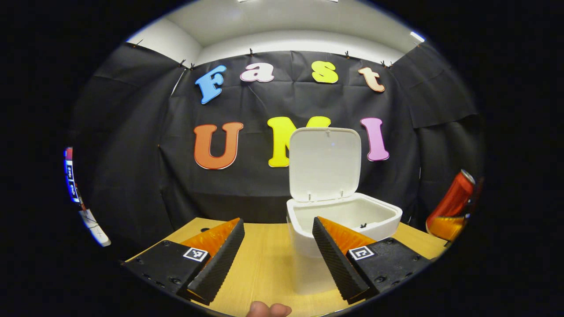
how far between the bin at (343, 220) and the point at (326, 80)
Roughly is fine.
90 cm
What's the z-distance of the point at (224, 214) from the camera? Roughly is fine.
66 cm
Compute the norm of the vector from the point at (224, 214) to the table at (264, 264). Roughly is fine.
42 cm
